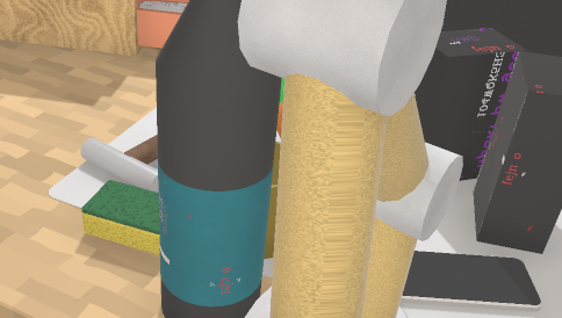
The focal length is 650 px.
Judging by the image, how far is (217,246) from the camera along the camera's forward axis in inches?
18.94

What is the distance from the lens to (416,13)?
0.26 m

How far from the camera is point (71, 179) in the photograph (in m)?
0.71

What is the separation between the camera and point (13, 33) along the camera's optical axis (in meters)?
1.00

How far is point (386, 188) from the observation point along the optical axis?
402 millimetres

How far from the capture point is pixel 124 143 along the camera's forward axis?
2.569ft

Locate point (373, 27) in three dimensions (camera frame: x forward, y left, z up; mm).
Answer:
(248, -34, 49)

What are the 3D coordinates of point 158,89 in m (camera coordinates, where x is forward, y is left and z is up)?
(0.438, 0.084, 0.047)

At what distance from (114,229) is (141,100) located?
304mm

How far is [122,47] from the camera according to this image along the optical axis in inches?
39.05

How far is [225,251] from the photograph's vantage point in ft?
1.59

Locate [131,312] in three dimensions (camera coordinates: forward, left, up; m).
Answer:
(0.553, 0.131, -0.135)

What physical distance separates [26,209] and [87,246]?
92mm

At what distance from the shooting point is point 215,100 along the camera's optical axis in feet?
1.36
